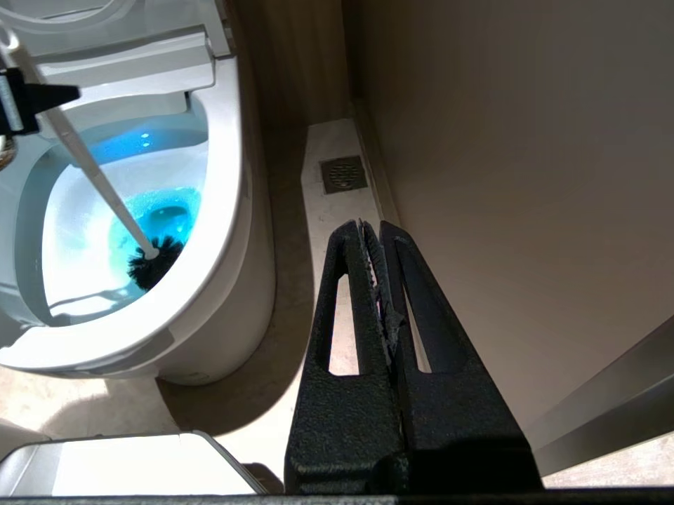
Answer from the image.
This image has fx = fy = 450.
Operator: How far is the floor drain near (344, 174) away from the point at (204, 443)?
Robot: 0.716 m
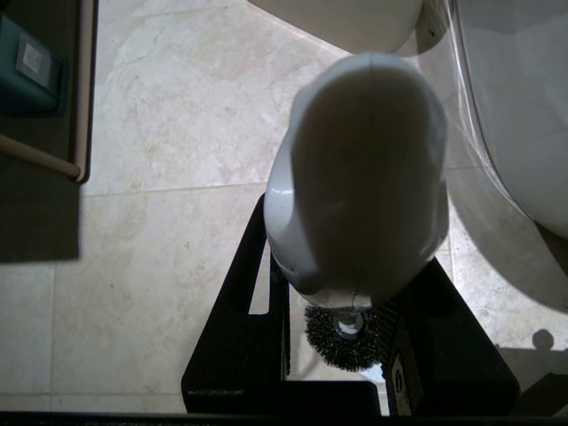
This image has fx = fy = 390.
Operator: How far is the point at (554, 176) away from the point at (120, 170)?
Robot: 0.608 m
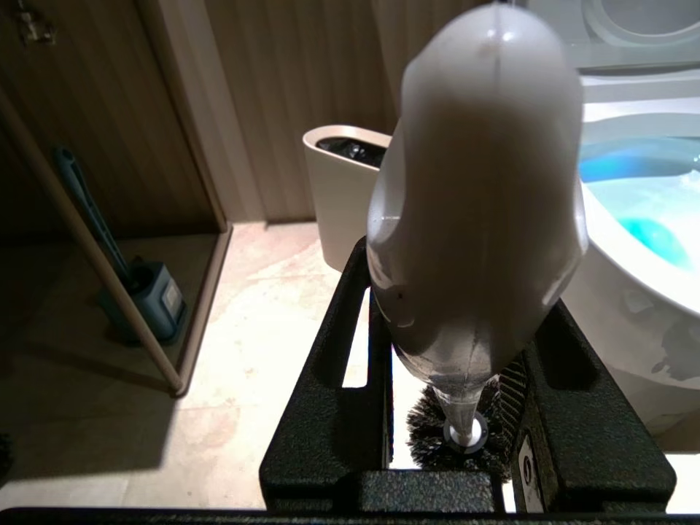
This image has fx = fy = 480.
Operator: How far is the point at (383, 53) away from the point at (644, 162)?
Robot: 0.515 m
